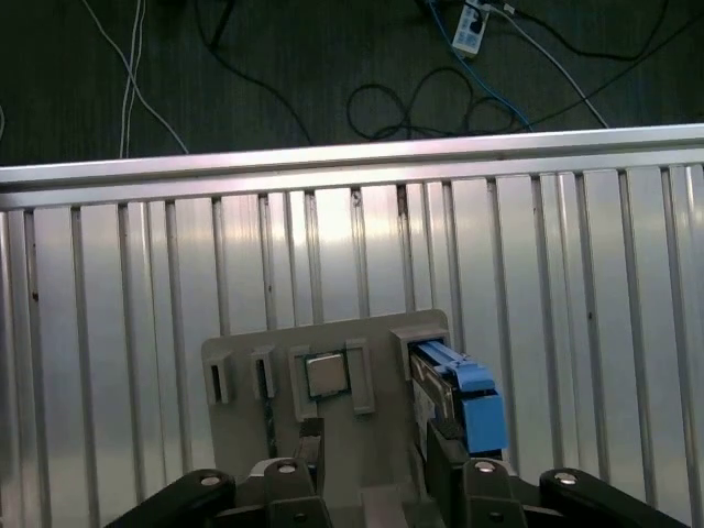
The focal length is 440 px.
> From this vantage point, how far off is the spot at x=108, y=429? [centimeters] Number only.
36.5
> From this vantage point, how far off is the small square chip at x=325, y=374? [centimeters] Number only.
35.5
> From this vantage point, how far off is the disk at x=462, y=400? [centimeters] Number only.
21.6
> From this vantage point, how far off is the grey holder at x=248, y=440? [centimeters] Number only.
36.0
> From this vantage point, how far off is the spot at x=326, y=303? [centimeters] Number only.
37.5
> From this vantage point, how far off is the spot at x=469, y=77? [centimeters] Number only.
124.1
